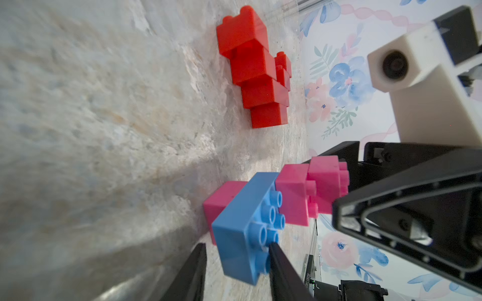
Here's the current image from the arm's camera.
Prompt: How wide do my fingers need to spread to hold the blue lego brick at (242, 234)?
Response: 33 mm or so.

